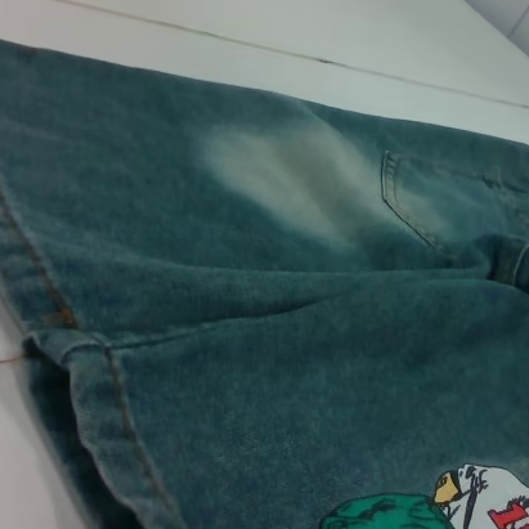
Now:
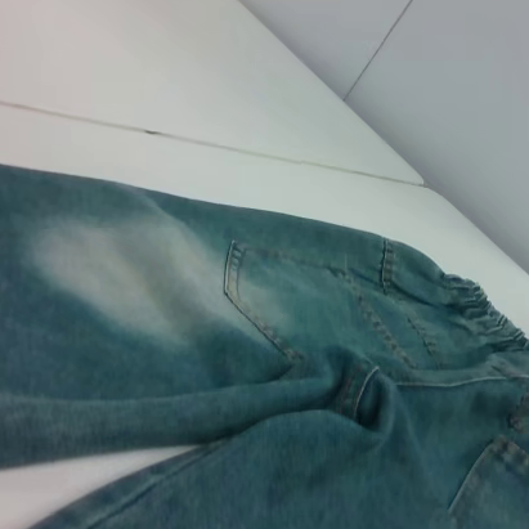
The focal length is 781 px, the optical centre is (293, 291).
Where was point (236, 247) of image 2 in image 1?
[389, 157]
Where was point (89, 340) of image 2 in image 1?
[264, 237]
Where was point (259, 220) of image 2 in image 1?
[410, 131]
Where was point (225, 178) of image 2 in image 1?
[371, 93]
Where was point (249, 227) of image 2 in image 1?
[401, 137]
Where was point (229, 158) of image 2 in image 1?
[372, 75]
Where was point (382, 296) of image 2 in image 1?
out of view
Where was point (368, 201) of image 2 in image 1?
[513, 118]
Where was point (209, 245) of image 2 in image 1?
[363, 154]
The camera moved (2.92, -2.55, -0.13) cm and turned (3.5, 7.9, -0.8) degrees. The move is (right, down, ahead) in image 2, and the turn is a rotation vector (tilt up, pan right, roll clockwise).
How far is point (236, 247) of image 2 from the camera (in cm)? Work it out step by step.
In image 1: (389, 157)
Lens distortion: small
Without the rotation = (389, 157) rotated by (-3.5, -7.9, 0.8) degrees = (282, 207)
Parallax in x = 282 - 236 = 46 px
Pixels from centre = 282 - 293 = -11 px
Depth = (focal length * move right - pixels from centre * move ahead) / parallax = (781 * 2.92 - (-11) * (-0.13)) / 46 = (2280.52 - 1.43) / 46 = 2279.09 / 46 = 49.5 cm
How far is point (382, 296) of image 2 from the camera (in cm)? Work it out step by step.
In image 1: out of view, so can't triangulate
Estimated depth: about 56.9 cm
